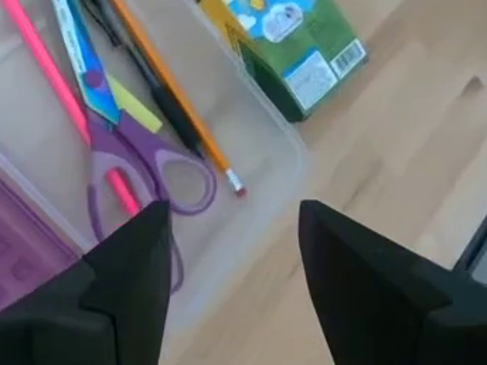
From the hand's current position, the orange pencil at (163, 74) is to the left.
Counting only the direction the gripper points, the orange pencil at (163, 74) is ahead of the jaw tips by 16.9 centimetres.
